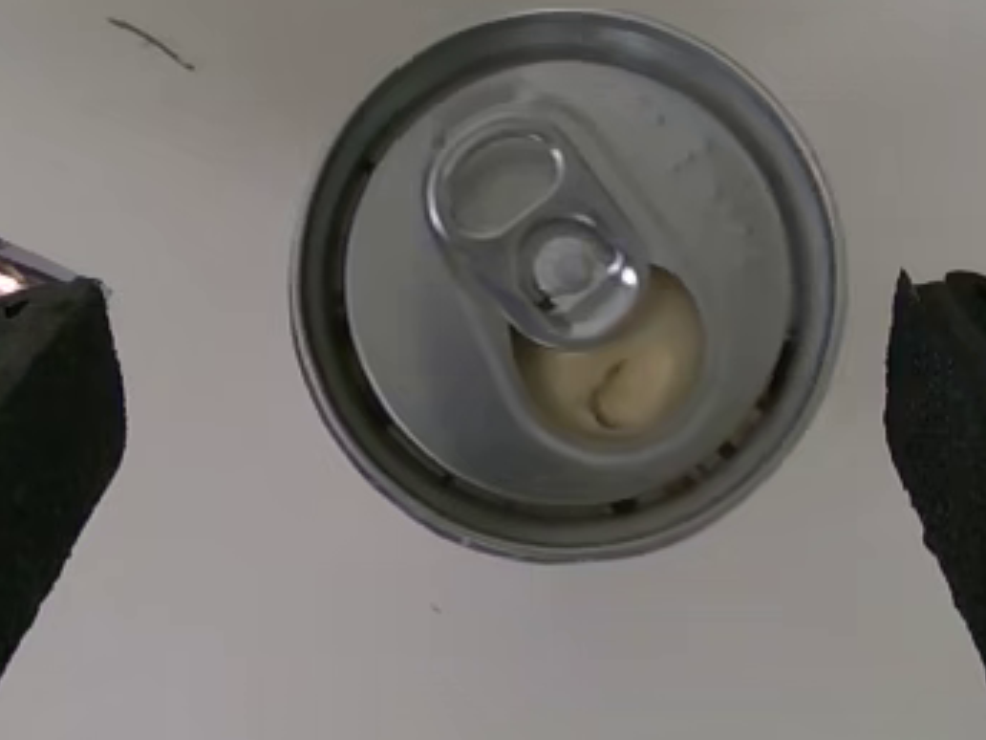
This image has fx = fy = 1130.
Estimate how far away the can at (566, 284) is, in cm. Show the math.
True span ≈ 12.5 cm
Edge pixels: (373, 91), (760, 478)
Span in the image = √((760 - 373)² + (478 - 91)²) = 547 px
Depth = focal length × true span / span in the image = 1130 × 12.5 / 547 = 25.8 cm
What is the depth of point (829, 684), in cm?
25.1
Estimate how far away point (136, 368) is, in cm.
24.7
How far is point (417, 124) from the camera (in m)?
0.256
